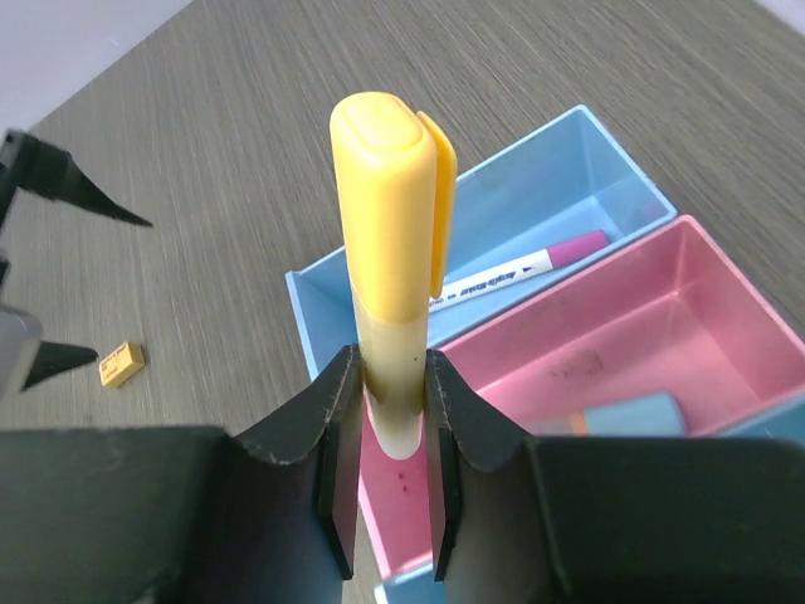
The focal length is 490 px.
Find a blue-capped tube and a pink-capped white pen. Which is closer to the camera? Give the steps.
Blue-capped tube: at (629, 413), depth: about 21.8 cm
Pink-capped white pen: at (516, 267), depth: about 27.7 cm
Compare the depths: 21.8 < 27.7
Closer to the camera: blue-capped tube
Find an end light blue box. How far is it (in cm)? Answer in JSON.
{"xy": [591, 165], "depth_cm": 24.8}
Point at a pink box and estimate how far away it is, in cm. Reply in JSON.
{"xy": [705, 290], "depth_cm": 20.9}
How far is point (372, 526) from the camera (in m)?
0.191
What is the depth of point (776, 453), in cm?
3.4
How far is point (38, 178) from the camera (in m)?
0.193
